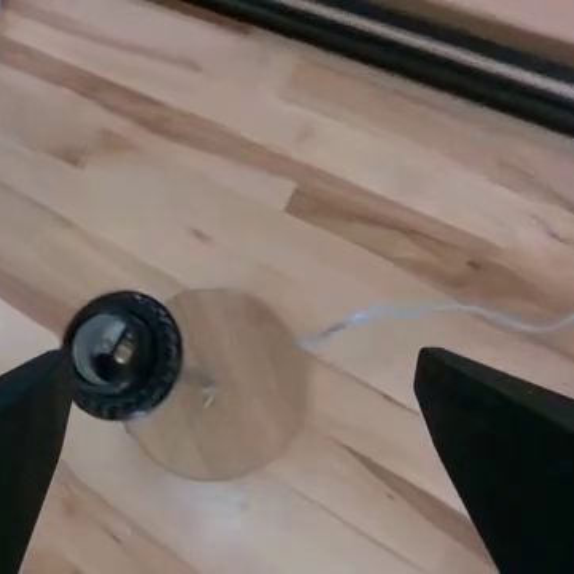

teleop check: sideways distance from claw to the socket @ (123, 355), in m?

Left 0.05 m

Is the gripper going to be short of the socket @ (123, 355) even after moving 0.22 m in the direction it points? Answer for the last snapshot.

No

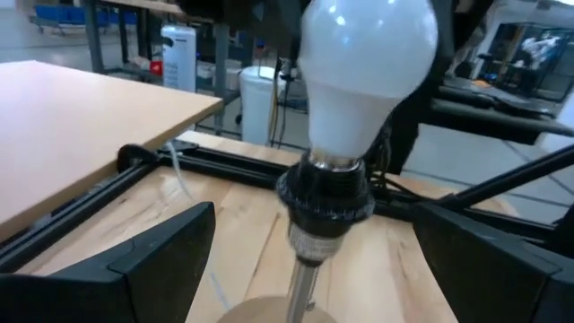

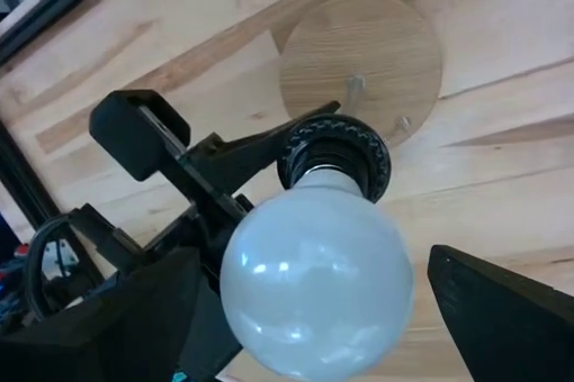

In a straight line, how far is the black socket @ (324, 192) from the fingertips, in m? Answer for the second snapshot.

About 0.03 m

